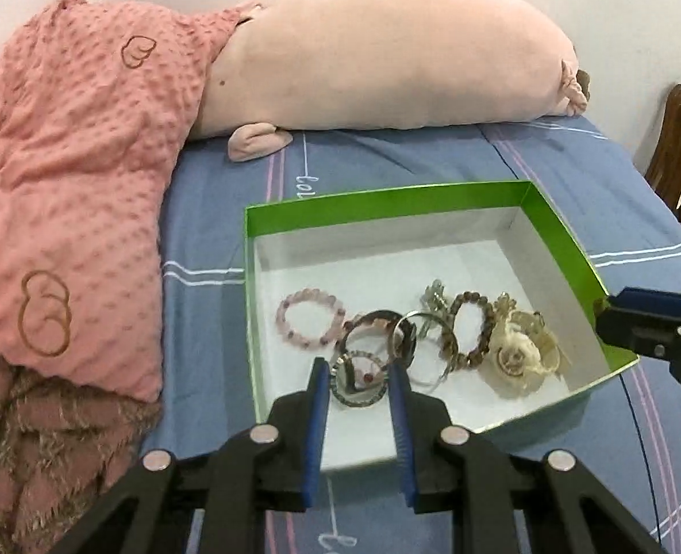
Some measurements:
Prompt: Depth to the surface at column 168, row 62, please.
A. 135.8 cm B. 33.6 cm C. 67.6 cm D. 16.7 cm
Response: B

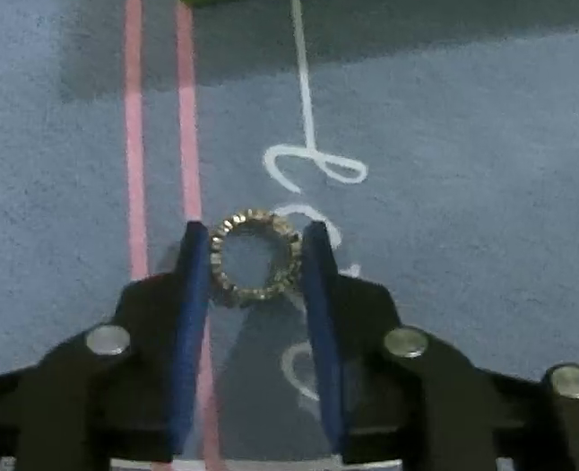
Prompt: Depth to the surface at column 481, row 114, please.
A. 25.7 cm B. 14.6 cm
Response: B

